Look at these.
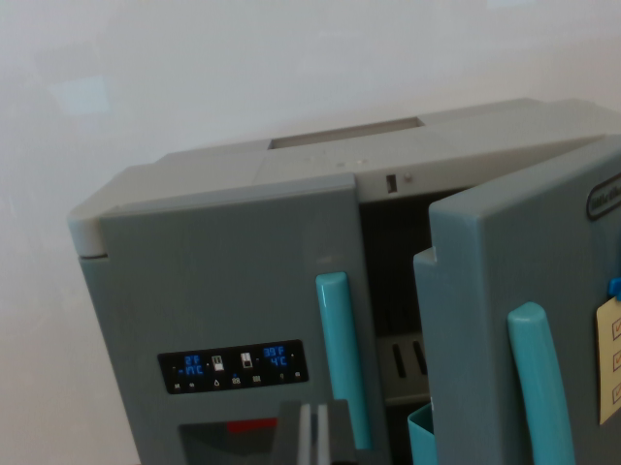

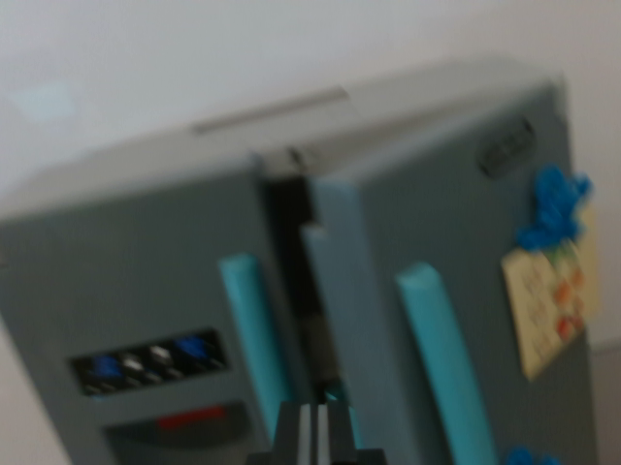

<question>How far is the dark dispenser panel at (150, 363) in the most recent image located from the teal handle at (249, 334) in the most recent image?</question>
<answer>~5.9 centimeters</answer>
